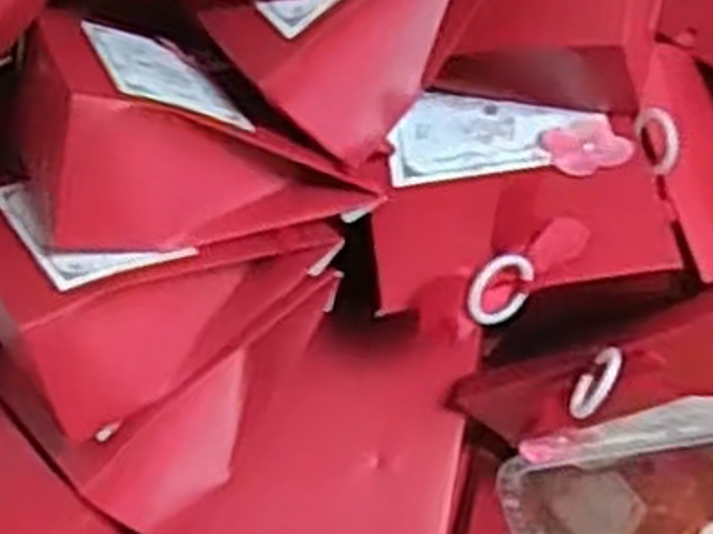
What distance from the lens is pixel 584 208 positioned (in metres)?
0.651

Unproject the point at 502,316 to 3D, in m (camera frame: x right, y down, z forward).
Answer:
(0.071, 0.024, 0.620)

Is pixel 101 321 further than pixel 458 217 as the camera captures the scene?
No

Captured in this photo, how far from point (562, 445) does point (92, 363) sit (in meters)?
0.278

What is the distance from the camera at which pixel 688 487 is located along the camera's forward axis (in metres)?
0.829

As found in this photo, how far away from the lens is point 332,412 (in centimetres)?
67.2

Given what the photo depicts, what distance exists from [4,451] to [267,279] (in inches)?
6.59

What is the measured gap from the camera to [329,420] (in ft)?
2.204

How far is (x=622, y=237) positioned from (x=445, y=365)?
11.8 cm

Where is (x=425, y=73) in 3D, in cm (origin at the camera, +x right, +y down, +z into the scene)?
(3.5, -9.9, 64.1)

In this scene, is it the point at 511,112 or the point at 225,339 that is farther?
the point at 511,112

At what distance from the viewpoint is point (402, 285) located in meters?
0.645

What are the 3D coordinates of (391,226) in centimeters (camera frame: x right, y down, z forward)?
(1.8, -2.1, 65.8)

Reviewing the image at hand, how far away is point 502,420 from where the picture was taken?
682mm

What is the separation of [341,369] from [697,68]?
296 millimetres

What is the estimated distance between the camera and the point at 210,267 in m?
0.626

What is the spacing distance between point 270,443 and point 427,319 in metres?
0.119

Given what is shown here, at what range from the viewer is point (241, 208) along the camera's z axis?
2.121 ft

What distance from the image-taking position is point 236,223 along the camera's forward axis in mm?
643

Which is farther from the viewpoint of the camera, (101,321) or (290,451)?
(290,451)

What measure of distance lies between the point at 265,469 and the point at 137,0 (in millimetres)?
277
